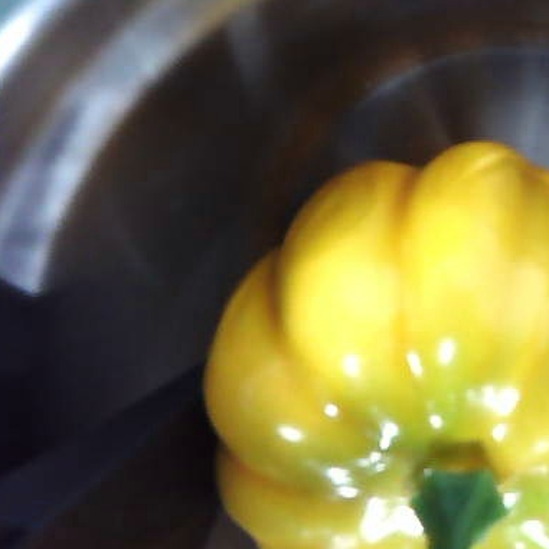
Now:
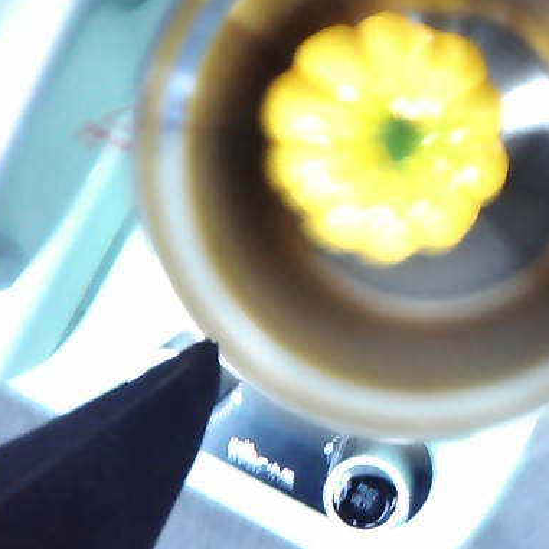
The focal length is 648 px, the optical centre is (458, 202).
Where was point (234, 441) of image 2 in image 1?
out of view
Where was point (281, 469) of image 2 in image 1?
out of view
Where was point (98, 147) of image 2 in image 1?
out of view
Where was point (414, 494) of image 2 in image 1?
out of view
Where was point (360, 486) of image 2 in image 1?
out of view
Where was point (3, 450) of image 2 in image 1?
on the gripper
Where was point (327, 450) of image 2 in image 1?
out of view
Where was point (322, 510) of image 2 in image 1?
out of view
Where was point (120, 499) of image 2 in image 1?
on the gripper
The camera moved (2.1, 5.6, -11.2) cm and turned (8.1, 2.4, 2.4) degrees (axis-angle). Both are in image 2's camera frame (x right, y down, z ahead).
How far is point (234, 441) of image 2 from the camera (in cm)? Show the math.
Same point in image 1: out of view, so can't triangulate
Depth ≈ 26.9 cm
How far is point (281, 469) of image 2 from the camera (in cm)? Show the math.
Same point in image 1: out of view, so can't triangulate
Depth ≈ 27.0 cm
